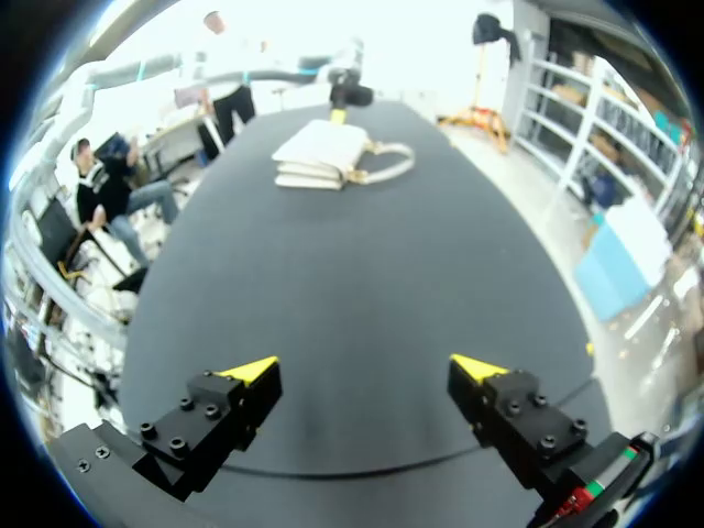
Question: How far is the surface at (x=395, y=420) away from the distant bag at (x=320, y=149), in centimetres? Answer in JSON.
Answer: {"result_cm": 42.3}

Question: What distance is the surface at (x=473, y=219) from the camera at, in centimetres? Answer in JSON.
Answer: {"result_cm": 34.7}

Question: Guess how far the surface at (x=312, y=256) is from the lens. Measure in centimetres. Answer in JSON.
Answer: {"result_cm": 30.0}

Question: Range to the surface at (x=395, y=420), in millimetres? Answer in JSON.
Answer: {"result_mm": 184}

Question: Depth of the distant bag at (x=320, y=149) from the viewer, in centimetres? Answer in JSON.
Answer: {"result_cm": 37.6}

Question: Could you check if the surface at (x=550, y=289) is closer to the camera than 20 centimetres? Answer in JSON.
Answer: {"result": false}

